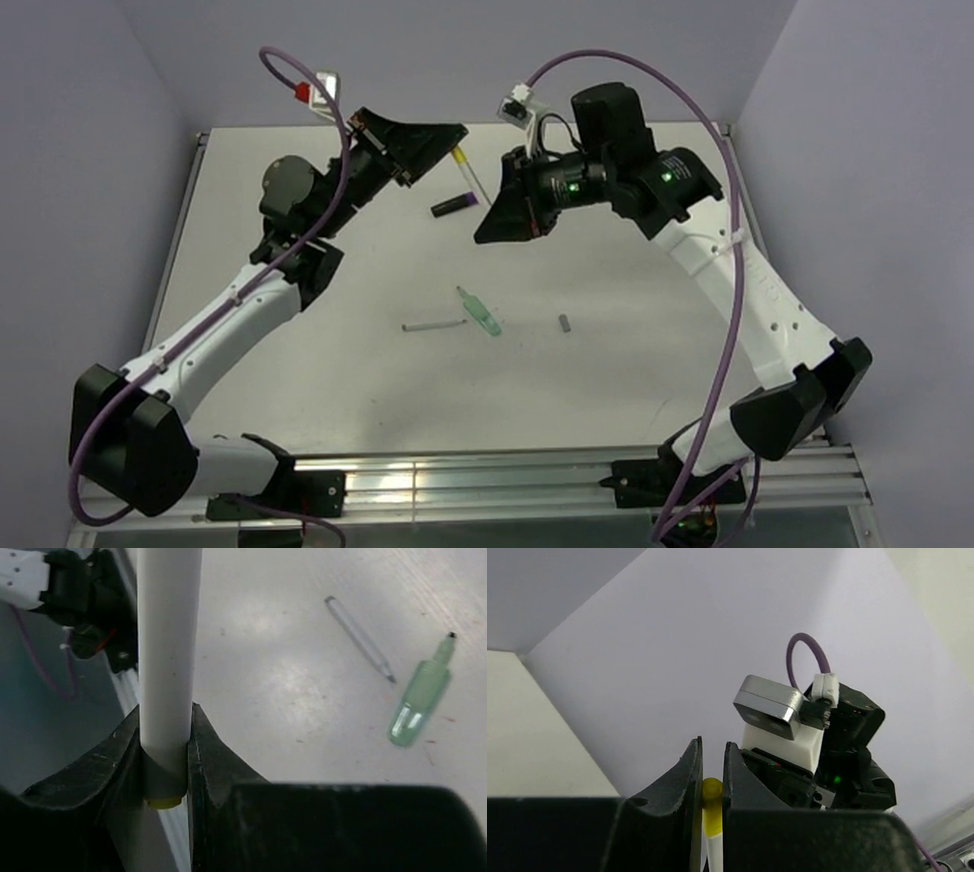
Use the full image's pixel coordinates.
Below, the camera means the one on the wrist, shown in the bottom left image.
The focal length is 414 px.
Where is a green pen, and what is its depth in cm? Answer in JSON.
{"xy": [420, 702], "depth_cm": 38.3}
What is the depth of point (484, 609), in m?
0.374
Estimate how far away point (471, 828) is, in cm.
3.3
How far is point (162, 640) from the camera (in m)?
0.095
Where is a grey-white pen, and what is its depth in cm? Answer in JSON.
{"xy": [359, 638], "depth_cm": 42.9}
